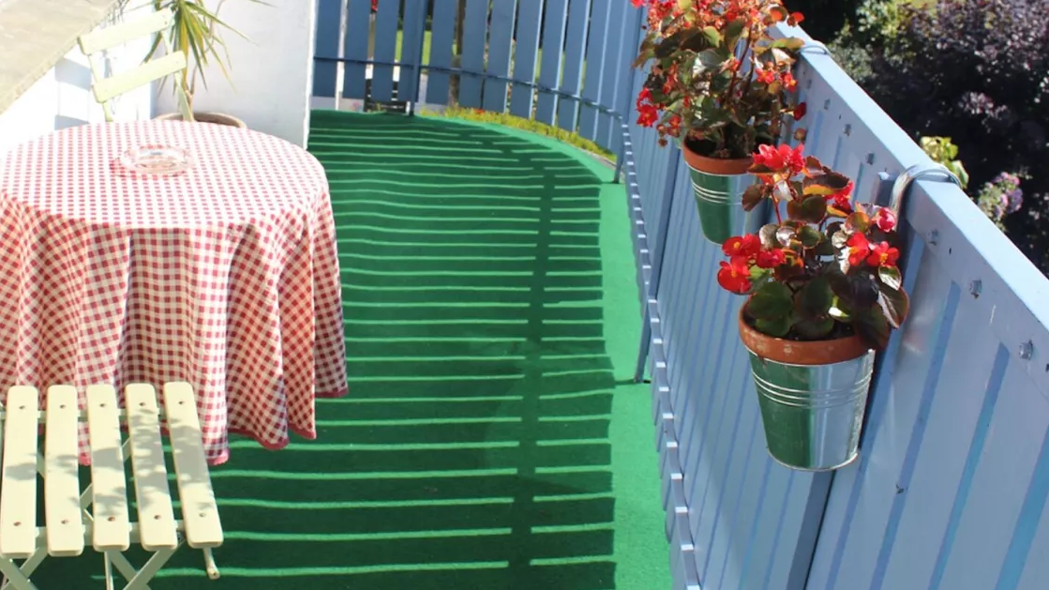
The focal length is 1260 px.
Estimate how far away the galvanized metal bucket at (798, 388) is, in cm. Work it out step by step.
Edges: (744, 307), (852, 462)
True span ~ 25.8 cm
Apparent span = sqrt((852 - 744)**2 + (462 - 307)**2) = 189 px
Distance = focal length * true span / apparent span = 1260 * 25.8 / 189 = 172.0 cm
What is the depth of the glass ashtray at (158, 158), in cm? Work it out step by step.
Edges: (115, 160), (191, 160)
True span ~ 20.9 cm
Apparent span = 191 - 115 = 76 px
Distance = focal length * true span / apparent span = 1260 * 20.9 / 76 = 346.5 cm
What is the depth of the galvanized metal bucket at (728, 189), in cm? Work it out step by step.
Edges: (685, 145), (710, 242)
True span ~ 20.8 cm
Apparent span = sqrt((710 - 685)**2 + (242 - 145)**2) = 100 px
Distance = focal length * true span / apparent span = 1260 * 20.8 / 100 = 262.1 cm
